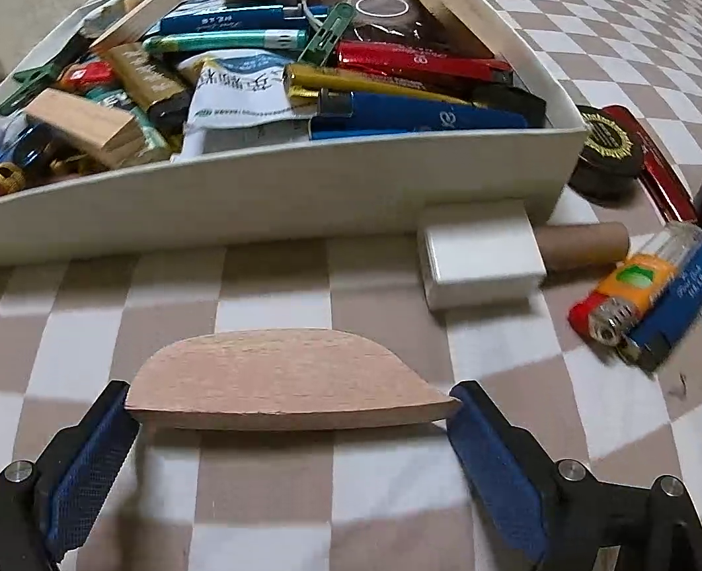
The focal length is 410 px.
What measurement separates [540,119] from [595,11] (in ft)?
0.96

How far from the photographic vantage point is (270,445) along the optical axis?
0.359 ft

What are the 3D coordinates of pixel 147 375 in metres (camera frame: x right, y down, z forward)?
(-0.054, 0.025, 0.098)

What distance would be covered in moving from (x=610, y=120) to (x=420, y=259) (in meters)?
0.13

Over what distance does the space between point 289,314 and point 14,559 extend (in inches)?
4.26

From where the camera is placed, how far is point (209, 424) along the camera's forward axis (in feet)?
0.32

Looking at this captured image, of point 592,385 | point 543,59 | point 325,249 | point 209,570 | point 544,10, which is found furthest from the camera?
point 544,10

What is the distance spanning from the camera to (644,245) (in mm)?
141

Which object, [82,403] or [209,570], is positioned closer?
[209,570]

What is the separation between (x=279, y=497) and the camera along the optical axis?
0.332ft

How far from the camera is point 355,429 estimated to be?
112 millimetres

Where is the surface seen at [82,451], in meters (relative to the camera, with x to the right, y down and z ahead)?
(-0.058, 0.038, 0.071)

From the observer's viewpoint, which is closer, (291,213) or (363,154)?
(363,154)

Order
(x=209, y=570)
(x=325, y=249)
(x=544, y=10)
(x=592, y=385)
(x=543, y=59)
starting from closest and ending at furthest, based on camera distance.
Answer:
1. (x=209, y=570)
2. (x=592, y=385)
3. (x=325, y=249)
4. (x=543, y=59)
5. (x=544, y=10)

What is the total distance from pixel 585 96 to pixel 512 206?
133 millimetres

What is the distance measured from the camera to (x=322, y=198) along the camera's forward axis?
5.06 inches

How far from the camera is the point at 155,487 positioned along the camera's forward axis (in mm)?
101

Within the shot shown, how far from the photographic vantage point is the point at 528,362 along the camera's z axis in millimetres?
122

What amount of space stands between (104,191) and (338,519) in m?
0.12

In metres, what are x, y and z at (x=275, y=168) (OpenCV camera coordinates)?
(-0.021, -0.034, 0.115)

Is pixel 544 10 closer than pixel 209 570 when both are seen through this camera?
No

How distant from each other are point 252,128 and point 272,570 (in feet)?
0.45

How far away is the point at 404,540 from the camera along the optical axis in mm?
94
